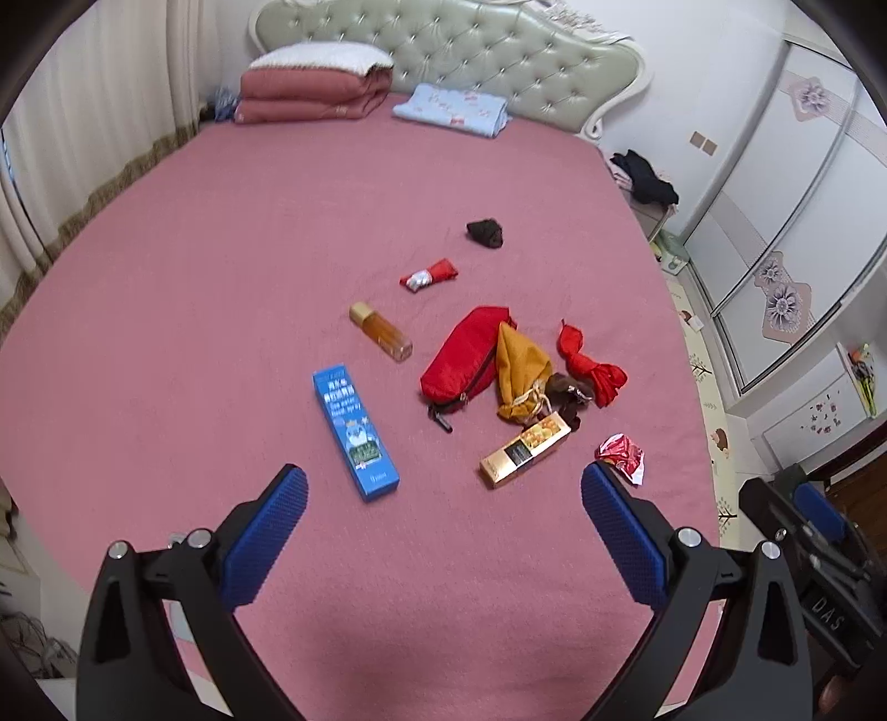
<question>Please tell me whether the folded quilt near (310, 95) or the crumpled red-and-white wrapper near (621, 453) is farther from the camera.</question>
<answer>The folded quilt sits farther back.</answer>
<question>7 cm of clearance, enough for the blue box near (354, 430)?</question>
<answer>Yes</answer>
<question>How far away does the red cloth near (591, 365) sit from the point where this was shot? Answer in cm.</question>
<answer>It's about 52 cm away.</answer>
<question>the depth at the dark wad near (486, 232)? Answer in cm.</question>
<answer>It's 67 cm away.</answer>
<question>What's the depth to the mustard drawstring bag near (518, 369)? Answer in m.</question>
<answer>Its depth is about 0.47 m.</answer>
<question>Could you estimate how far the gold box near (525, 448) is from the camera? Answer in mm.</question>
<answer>The gold box near (525, 448) sits about 416 mm away.</answer>
